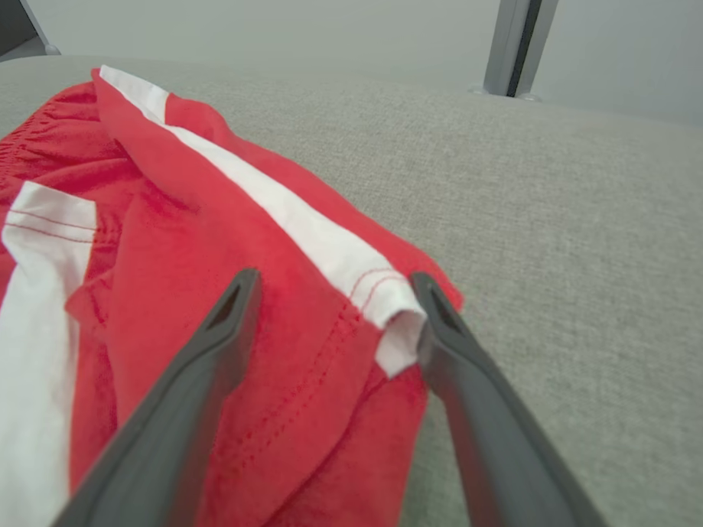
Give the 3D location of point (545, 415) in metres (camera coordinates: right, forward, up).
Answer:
(0.057, 0.110, -0.045)

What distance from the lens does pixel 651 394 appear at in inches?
4.48

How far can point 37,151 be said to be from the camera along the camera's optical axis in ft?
0.588

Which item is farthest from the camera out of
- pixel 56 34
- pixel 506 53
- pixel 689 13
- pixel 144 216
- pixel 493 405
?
pixel 56 34

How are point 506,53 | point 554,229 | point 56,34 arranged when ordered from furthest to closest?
point 56,34
point 506,53
point 554,229

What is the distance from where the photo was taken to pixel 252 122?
0.238m

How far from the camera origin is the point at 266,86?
290 mm

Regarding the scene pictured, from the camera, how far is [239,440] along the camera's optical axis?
0.294 ft

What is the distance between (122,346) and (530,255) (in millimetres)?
148

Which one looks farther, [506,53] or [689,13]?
[506,53]

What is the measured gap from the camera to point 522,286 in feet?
0.462

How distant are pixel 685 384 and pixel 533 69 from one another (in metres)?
0.494

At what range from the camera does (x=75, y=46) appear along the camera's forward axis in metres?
0.779

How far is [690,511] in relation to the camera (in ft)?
0.307

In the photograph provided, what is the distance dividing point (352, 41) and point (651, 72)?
1.273 feet

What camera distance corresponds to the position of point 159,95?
0.665 feet

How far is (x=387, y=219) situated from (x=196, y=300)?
0.090 metres

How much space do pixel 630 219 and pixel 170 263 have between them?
19.2cm

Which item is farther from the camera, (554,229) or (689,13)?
(689,13)

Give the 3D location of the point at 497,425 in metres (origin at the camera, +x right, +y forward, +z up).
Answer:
(0.026, 0.066, -0.028)

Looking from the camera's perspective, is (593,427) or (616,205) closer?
(593,427)

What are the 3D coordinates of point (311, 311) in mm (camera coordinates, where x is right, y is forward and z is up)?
(-11, 100, -13)

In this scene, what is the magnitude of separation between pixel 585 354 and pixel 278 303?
0.330 ft
